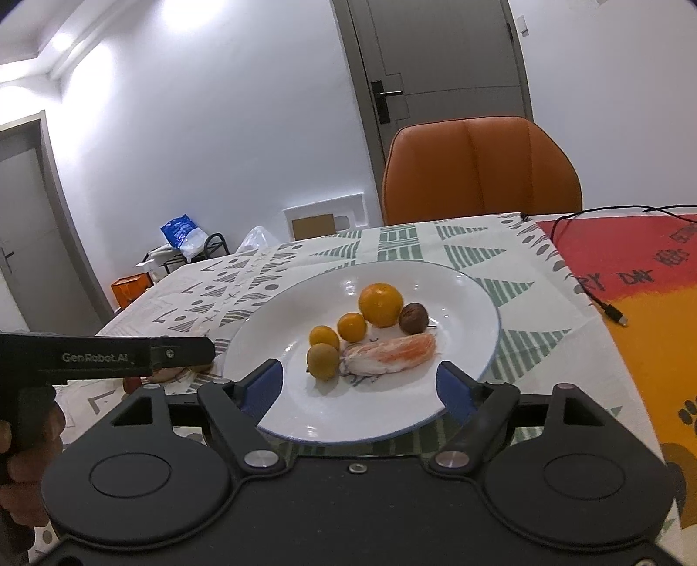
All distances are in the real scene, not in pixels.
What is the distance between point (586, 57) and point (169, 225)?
2.237 m

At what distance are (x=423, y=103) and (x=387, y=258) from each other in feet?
4.495

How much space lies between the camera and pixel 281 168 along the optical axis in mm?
1687

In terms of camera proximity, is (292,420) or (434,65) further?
(434,65)

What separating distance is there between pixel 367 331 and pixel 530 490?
23.7 centimetres

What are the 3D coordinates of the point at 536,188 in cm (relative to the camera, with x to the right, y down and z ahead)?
(41.8, -23.3, 65.5)

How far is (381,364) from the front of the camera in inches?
8.64

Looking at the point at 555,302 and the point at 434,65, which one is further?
the point at 434,65

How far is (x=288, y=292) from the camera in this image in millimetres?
309

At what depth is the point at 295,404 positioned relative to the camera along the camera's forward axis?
21.9 cm

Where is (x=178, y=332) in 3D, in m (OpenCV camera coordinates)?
(-0.219, 0.055, 0.353)

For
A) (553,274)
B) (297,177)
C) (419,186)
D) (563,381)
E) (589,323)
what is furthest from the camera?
(297,177)

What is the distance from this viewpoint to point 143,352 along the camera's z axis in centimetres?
13.9

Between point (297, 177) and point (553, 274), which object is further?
point (297, 177)

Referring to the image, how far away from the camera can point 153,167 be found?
1.765 m

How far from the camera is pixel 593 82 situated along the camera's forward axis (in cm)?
70.9

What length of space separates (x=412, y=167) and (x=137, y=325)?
61.6cm

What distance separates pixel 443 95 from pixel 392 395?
160.2 centimetres

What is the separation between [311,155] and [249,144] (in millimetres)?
378

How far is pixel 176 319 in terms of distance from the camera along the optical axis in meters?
0.384

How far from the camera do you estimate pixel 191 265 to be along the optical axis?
0.610 meters

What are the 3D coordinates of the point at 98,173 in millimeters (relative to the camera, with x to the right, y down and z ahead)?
(-2035, -891, 1821)

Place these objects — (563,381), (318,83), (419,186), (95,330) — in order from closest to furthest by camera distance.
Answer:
(563,381), (419,186), (318,83), (95,330)
